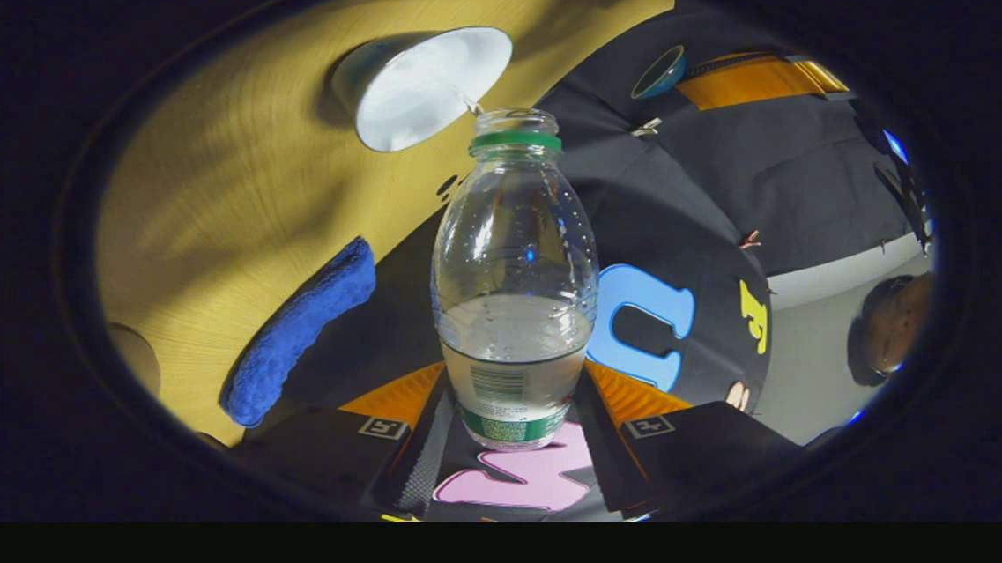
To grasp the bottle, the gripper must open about 59 mm.
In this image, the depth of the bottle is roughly 93 mm.
